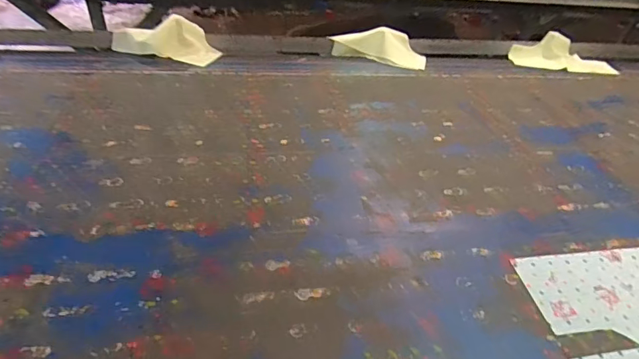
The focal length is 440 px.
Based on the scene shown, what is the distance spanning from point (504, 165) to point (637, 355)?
0.384m

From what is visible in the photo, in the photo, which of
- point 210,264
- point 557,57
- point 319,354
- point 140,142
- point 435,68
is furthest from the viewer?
point 557,57

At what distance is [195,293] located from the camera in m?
0.568

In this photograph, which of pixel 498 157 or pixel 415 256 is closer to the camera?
pixel 415 256

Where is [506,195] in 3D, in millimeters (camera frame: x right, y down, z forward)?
(333, 28, 776)

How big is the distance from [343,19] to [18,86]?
1473 millimetres

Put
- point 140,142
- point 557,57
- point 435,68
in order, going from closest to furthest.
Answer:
point 140,142
point 435,68
point 557,57

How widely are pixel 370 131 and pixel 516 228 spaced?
32.8 cm

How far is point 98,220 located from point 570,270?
71.1cm

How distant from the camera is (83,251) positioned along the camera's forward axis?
0.604 metres

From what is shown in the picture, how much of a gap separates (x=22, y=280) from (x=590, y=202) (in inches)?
35.49

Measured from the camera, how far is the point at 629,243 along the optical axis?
2.338ft

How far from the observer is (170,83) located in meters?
0.945

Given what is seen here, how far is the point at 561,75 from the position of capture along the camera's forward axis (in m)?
1.174

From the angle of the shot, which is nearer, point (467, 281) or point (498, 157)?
point (467, 281)

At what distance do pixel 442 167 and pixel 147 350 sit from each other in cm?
57.6

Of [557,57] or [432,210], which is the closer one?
[432,210]

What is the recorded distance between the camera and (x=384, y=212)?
2.311 feet

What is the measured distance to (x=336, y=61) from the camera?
1.116m

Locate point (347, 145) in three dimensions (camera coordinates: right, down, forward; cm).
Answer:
(5.4, -6.6, 84.0)

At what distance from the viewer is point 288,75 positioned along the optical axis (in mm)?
1028

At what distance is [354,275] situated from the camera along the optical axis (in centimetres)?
61.1

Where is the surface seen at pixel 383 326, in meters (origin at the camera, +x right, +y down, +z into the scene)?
(0.082, 0.188, 0.556)
